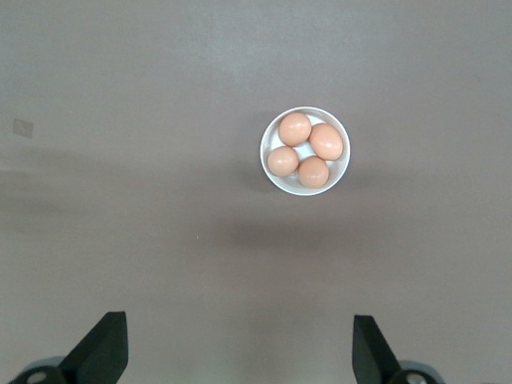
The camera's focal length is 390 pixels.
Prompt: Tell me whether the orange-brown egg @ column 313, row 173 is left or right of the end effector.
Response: That's right.

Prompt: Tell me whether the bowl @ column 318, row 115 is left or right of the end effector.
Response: That's right.

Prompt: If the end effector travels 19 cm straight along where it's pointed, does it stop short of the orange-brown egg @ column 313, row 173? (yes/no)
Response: Yes.

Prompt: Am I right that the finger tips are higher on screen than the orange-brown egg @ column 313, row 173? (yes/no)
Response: No.

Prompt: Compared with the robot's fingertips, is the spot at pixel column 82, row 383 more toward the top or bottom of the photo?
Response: The spot at pixel column 82, row 383 is nearer the bottom of the photo than the robot's fingertips.

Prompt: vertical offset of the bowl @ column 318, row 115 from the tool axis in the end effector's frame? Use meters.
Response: You'd move 0.109 m up.

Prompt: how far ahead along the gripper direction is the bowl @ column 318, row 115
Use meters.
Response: Close to 0.393 m.

